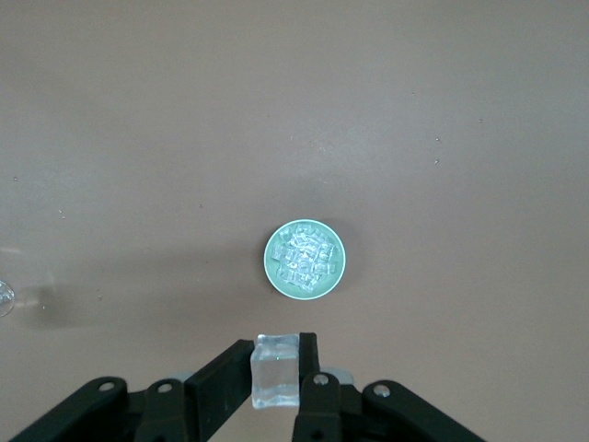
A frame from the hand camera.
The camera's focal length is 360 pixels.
Input: How wide must the gripper open to fit around the bowl?
1. 13.5 cm
2. 6.7 cm
Output: 1
Input: Guess how far the bowl is from the lens.
1. 11.9 cm
2. 59.7 cm
3. 34.9 cm
4. 20.4 cm
Output: 2
